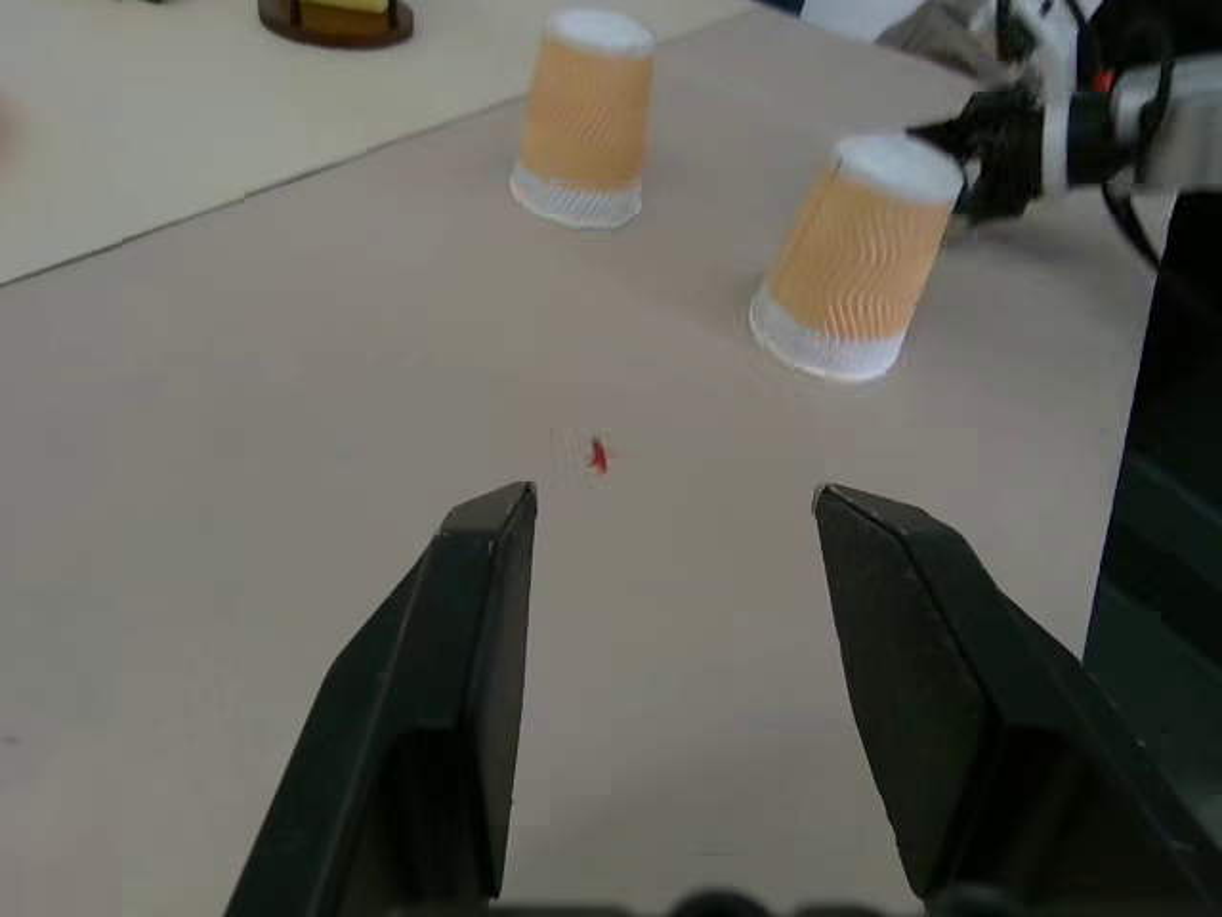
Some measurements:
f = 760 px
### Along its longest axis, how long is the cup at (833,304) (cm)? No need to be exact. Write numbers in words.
ten centimetres

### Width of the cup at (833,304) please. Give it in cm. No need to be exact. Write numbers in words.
six centimetres

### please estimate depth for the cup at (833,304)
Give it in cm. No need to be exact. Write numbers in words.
thirty-one centimetres

